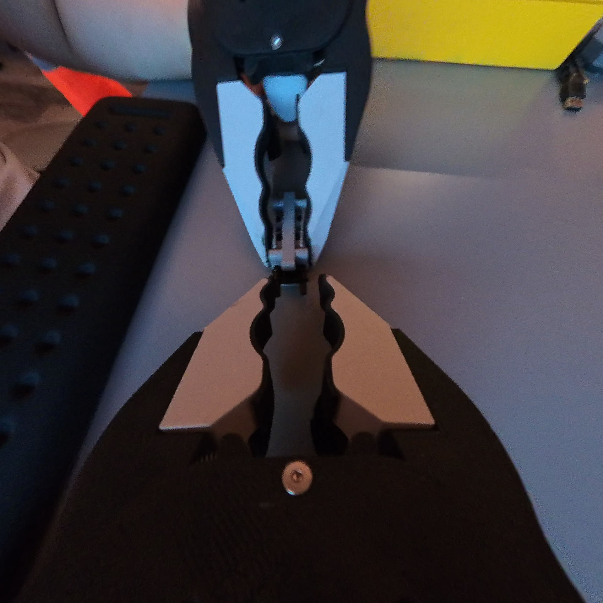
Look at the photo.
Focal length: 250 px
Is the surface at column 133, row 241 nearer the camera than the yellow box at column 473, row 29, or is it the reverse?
The closer one is the surface at column 133, row 241.
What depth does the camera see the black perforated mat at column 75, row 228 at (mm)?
Roughly 163 millimetres from the viewpoint.
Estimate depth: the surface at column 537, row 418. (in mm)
I'd say 139 millimetres.
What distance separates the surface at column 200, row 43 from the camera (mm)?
The camera is 132 millimetres from the surface at column 200, row 43.
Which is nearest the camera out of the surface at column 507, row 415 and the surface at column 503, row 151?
the surface at column 507, row 415
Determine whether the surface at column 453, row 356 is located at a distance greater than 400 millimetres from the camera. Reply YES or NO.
NO
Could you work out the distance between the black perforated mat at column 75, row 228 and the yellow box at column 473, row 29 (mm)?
About 387 millimetres.
